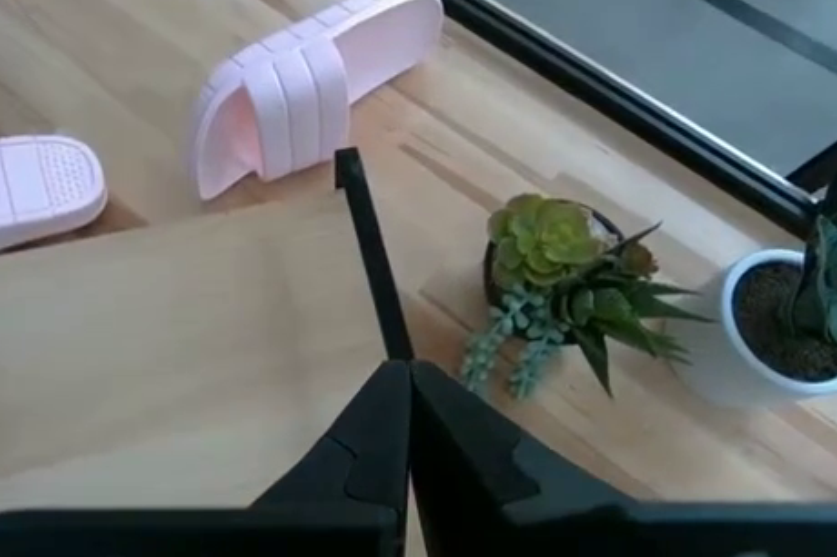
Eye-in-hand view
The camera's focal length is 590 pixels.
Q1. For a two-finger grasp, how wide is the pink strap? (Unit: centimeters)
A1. about 6.8 cm

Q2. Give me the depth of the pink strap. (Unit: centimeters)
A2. about 40.4 cm

